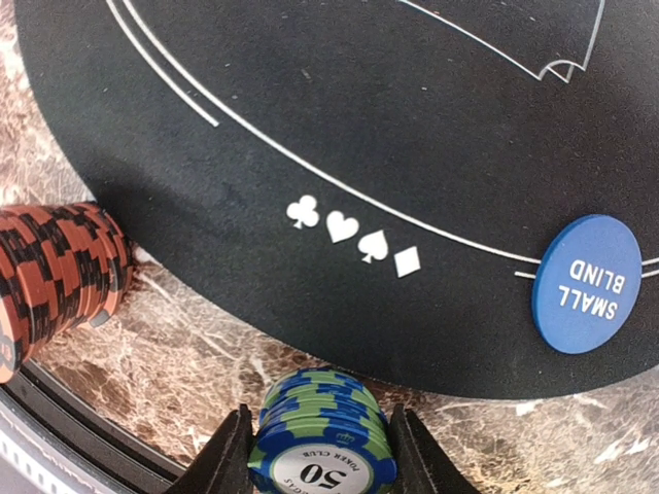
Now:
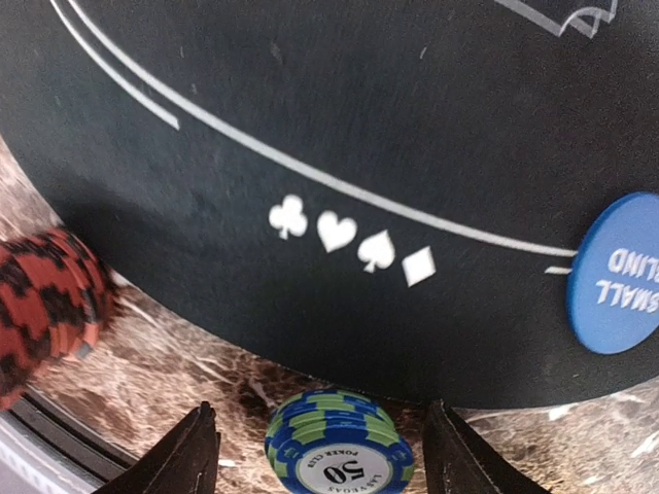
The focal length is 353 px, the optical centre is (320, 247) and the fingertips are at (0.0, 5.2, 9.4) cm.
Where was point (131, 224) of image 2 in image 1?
[162, 206]
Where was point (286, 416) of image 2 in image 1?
[282, 395]
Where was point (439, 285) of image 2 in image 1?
[423, 278]
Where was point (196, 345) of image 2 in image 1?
[206, 321]
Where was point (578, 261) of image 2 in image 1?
[542, 268]
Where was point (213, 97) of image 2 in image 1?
[250, 106]
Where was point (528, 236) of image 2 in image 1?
[499, 243]
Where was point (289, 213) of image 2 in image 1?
[304, 209]
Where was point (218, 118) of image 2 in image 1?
[253, 124]
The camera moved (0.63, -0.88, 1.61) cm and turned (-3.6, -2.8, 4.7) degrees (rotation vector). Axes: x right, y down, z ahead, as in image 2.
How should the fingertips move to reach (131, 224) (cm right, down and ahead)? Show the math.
Same point in image 1: (162, 206)
Lens distortion: too large to triangulate
Depth by eye ≈ 8.5 cm
Right of the camera ≈ -5.1 cm
Down from the camera ≈ -0.6 cm
Offset = (right, down, depth) - fingertips = (-5.1, -0.6, 8.5) - (0.0, 5.2, 9.4) = (-5.1, -5.8, -0.9) cm
Between the fingers? no
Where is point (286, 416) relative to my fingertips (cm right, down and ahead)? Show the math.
Same point in image 1: (282, 395)
Lens distortion: too large to triangulate
Depth by eye ≈ 9.0 cm
Right of the camera ≈ -0.9 cm
Down from the camera ≈ 4.7 cm
Offset = (right, down, depth) - fingertips = (-0.9, 4.7, 9.0) - (0.0, 5.2, 9.4) = (-0.9, -0.5, -0.4) cm
Between the fingers? yes
